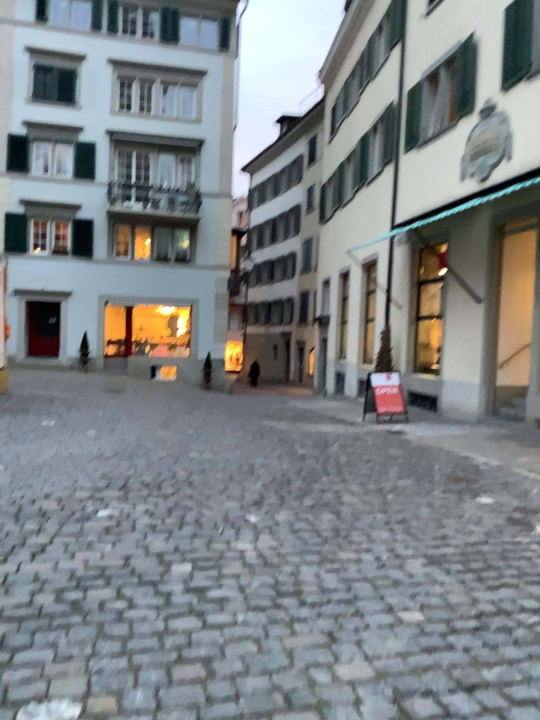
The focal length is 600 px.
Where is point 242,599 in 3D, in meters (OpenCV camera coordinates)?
(-0.14, 1.28, 3.08)

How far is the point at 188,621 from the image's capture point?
2787mm

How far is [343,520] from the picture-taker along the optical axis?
15.5ft

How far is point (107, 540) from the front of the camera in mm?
3848

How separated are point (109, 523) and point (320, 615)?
6.16 ft

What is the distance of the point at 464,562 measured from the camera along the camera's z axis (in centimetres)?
384

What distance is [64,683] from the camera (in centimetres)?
223

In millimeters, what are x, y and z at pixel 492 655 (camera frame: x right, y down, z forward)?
(987, 1340, 2631)

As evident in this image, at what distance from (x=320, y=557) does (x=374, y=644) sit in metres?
1.16

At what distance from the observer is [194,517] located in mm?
4484

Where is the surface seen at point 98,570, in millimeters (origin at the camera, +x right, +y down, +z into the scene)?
(-954, 1226, 3334)

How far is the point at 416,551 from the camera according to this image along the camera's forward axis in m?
4.04

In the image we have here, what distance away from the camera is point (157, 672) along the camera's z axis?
2346 millimetres

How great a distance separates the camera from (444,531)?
14.9 feet
